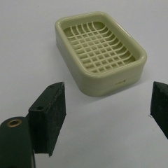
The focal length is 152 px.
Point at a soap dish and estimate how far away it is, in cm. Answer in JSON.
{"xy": [100, 52], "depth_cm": 19.7}
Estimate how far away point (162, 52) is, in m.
0.23
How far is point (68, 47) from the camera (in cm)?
17.7
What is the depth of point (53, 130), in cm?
7.7
